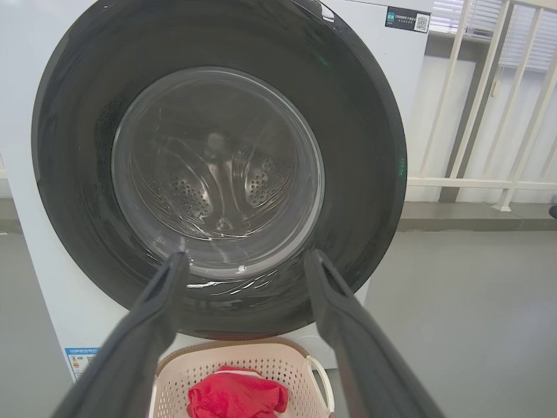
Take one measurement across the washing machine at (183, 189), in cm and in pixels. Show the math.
Physical size ≈ 53.0 cm
Opposite edges: (11, 189), (404, 189)
Size in pixels = 404 − 11 = 393 px
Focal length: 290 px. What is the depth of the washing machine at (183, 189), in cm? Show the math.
Depth = focal length × physical size ÷ size in pixels = 290 × 53.0 ÷ 393 = 39.1 cm
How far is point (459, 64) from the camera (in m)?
1.316
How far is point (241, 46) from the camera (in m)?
0.340
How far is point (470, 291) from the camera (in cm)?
94.2
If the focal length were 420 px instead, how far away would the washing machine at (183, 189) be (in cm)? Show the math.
Depth = focal length × physical size ÷ size in pixels = 420 × 53.0 ÷ 393 = 56.6 cm
